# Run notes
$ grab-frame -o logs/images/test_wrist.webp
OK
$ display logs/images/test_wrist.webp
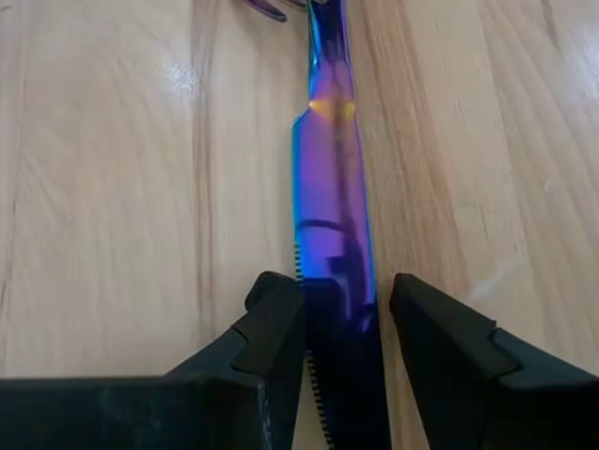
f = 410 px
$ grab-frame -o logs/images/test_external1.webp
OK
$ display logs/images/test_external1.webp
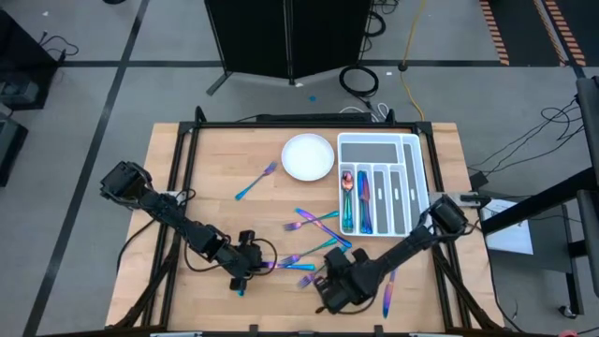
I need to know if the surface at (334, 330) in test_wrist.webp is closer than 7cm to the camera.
no
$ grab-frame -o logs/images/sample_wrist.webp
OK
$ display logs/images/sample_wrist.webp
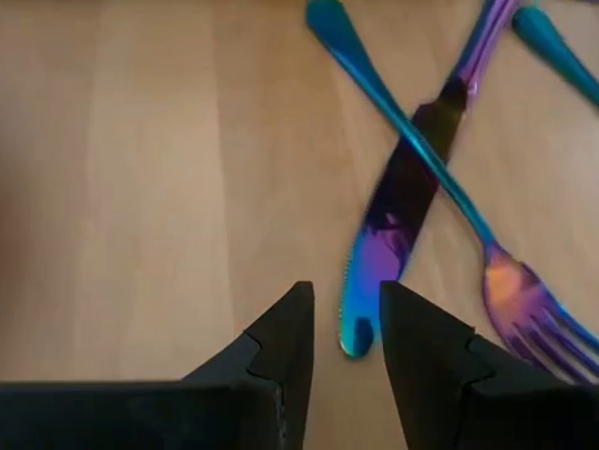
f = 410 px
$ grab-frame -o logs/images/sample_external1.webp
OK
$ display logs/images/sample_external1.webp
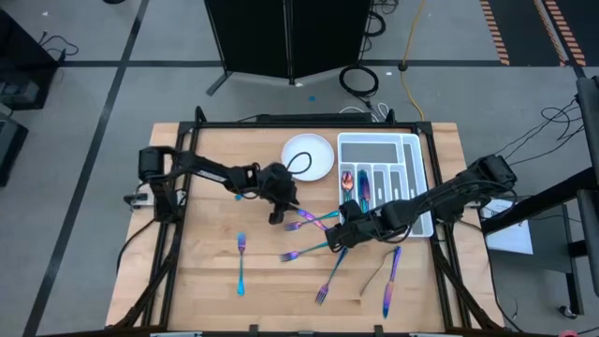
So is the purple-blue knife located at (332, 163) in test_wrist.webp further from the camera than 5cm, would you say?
yes
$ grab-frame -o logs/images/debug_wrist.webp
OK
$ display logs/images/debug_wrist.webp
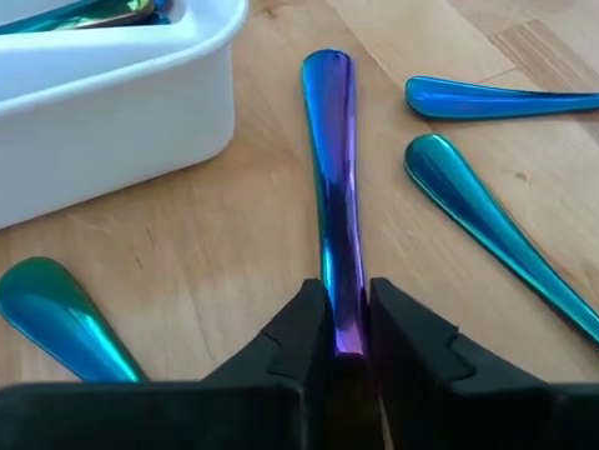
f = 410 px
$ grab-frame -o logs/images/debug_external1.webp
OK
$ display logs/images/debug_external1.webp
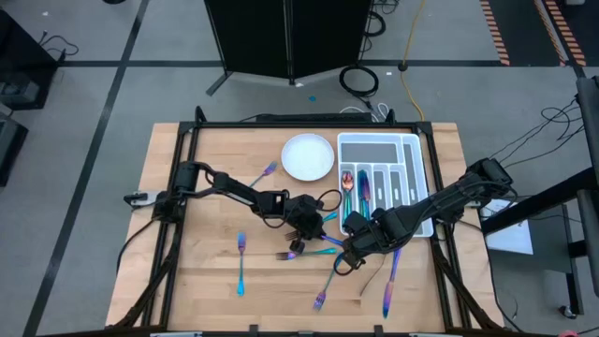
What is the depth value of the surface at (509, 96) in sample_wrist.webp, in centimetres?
approximately 16.7cm
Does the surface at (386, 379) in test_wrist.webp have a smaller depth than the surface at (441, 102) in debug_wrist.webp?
yes
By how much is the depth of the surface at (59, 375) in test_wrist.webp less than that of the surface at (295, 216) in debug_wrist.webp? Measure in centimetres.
2.3cm
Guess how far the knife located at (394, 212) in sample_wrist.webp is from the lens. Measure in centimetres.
approximately 13.8cm
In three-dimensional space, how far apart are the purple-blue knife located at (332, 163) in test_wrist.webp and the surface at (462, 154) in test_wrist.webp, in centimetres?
approximately 3.7cm
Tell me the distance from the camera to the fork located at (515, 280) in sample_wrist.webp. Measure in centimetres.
approximately 13.0cm
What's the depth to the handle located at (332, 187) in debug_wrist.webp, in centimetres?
approximately 11.3cm
